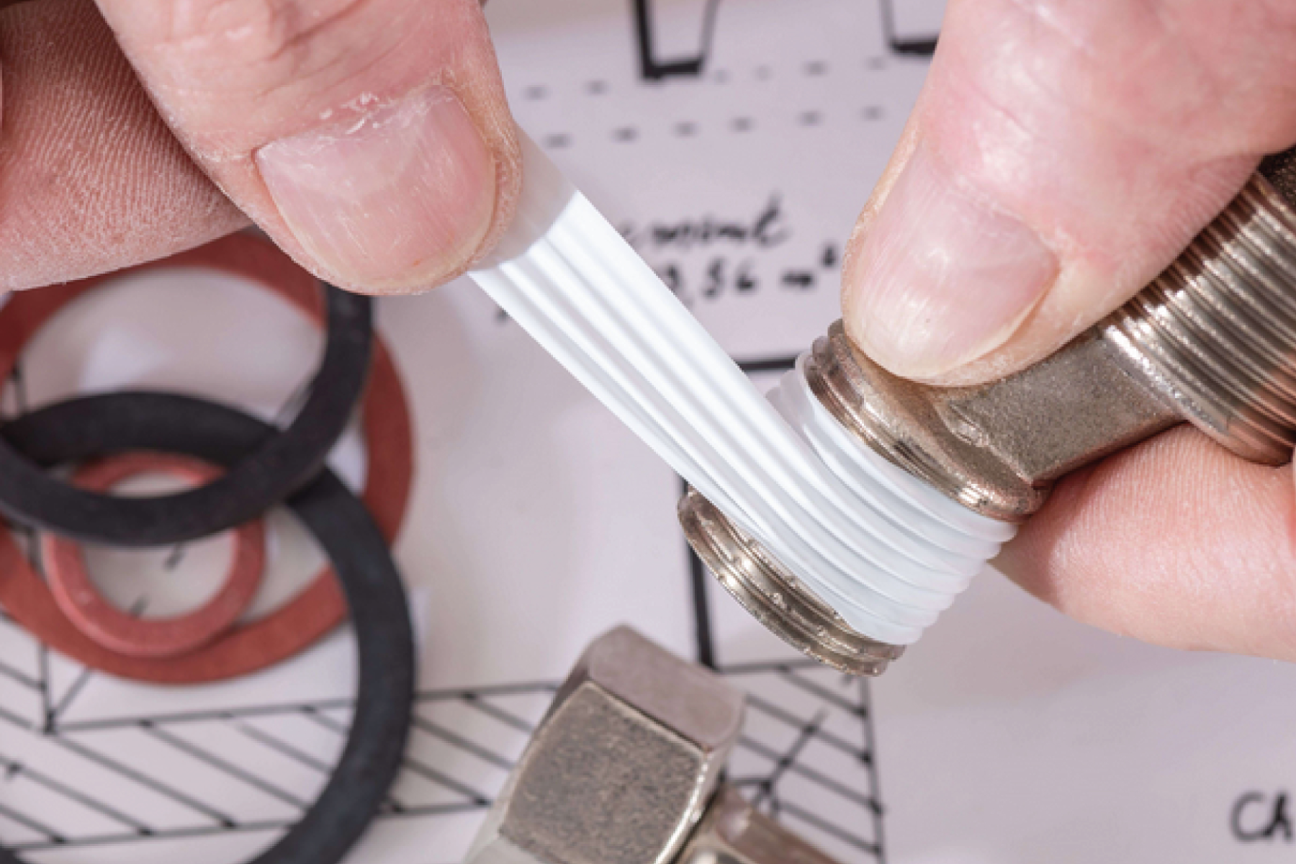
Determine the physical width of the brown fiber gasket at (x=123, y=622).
It measures about 1.8 cm.
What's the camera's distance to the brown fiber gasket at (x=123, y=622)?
15.1 cm.
